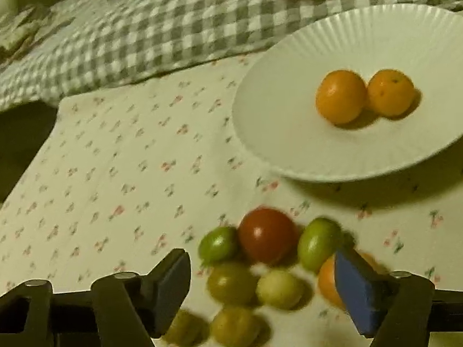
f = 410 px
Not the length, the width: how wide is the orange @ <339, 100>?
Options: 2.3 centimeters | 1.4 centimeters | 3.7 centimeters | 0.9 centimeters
3.7 centimeters
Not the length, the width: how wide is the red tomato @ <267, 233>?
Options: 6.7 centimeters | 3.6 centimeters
3.6 centimeters
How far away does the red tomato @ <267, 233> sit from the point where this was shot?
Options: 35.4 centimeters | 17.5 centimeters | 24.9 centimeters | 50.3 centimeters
24.9 centimeters
